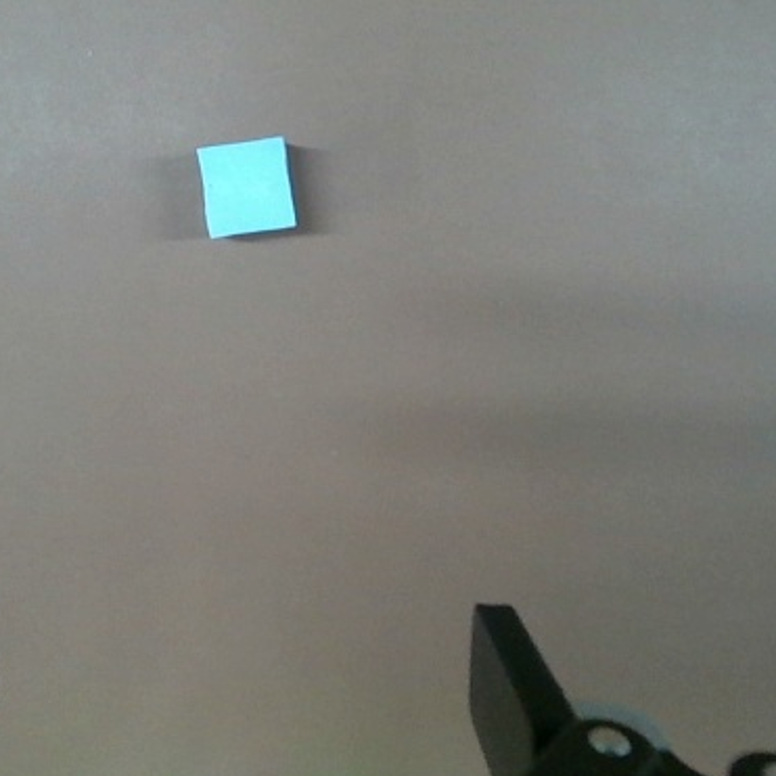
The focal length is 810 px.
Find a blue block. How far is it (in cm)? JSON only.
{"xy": [247, 187], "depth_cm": 53.9}
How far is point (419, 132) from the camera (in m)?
0.591
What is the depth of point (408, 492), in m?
0.640
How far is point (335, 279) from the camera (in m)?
0.611
